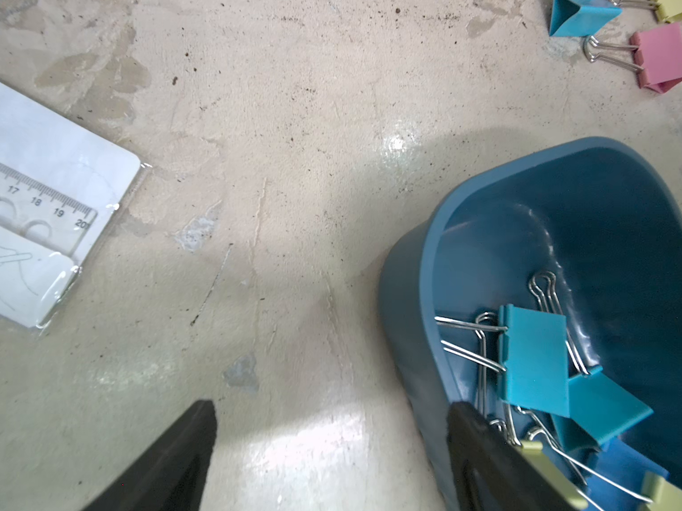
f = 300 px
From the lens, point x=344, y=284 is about 16 cm away.
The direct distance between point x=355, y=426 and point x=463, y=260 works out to 11 cm.
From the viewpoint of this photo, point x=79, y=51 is 14 cm away.
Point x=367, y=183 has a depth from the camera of 18 cm.
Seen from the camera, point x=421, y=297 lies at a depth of 10 cm.
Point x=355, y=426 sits 16 cm from the camera.
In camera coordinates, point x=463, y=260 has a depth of 19 cm.
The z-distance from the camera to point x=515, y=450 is 8 cm.
